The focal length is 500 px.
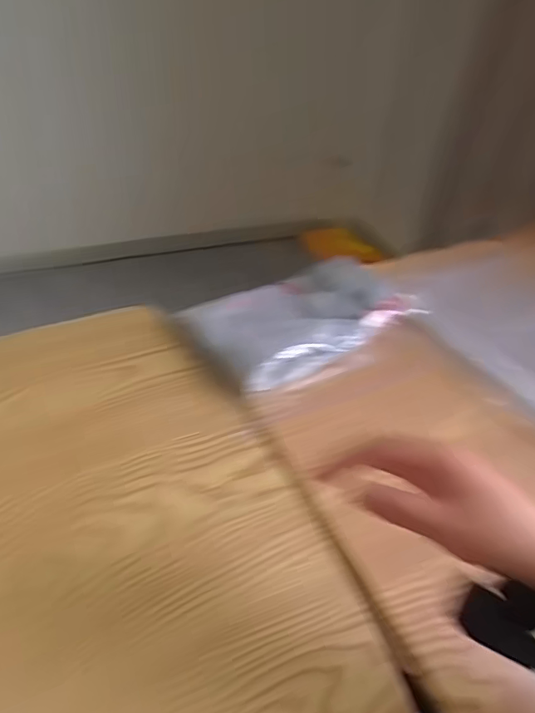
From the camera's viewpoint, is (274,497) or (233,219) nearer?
(274,497)

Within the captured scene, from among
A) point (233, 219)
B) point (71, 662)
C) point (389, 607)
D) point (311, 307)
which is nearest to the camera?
point (71, 662)

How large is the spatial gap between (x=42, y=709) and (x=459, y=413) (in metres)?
0.488

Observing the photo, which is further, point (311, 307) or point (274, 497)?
point (311, 307)

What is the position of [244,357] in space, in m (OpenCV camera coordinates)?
(-0.027, 0.001, 0.588)

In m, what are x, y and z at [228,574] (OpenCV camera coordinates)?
(-0.033, 0.184, 0.425)

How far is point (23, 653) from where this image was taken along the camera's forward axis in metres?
0.378

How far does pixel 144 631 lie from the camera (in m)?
0.391

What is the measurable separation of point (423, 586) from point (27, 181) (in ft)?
4.486

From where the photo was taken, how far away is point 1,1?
1163 mm

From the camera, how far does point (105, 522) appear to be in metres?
0.453

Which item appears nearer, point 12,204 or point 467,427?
point 467,427

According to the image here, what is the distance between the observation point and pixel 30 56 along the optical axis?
1.223 m

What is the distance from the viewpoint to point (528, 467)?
0.554 m

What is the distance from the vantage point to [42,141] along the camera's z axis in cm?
130.0

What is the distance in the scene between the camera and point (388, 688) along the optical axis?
1.239ft

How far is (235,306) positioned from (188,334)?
0.070m

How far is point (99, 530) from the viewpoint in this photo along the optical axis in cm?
44.7

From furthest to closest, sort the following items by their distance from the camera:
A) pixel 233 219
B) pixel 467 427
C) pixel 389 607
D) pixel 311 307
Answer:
pixel 233 219 → pixel 311 307 → pixel 467 427 → pixel 389 607

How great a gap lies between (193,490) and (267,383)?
0.483 feet

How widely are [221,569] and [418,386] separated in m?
0.332

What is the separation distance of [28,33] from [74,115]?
0.192 m

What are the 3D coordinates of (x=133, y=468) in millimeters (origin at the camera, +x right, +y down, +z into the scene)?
(-130, 108, 489)
